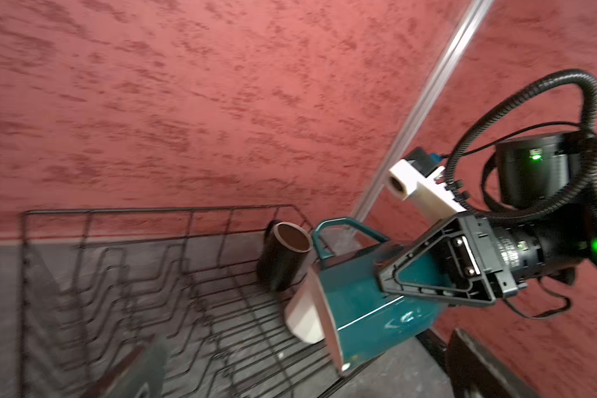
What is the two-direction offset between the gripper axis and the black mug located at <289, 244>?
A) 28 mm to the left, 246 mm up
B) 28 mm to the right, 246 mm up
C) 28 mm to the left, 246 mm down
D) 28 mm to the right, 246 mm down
C
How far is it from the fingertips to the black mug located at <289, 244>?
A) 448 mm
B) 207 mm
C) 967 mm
A
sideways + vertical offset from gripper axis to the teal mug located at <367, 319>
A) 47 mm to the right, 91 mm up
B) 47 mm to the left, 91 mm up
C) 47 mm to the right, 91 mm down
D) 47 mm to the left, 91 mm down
C
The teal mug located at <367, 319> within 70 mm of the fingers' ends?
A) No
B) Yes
A
